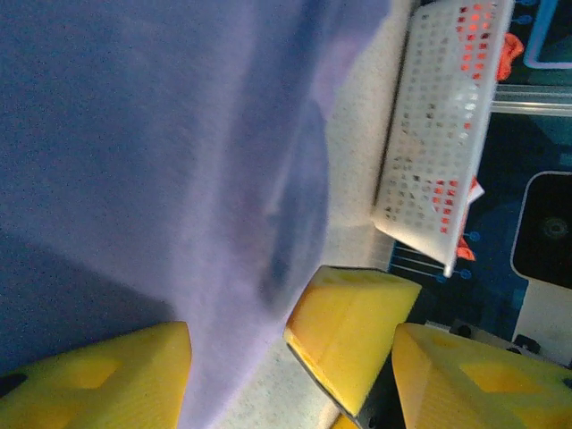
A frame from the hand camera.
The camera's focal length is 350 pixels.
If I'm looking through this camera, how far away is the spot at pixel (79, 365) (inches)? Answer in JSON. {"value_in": 2.7}
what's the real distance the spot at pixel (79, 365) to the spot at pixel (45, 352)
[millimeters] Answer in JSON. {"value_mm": 9}
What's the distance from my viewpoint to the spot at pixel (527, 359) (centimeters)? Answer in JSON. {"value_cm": 6.9}
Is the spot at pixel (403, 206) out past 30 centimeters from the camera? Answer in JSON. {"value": true}
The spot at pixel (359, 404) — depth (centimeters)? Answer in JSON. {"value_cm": 13.3}
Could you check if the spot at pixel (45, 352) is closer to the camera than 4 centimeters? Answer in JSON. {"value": false}
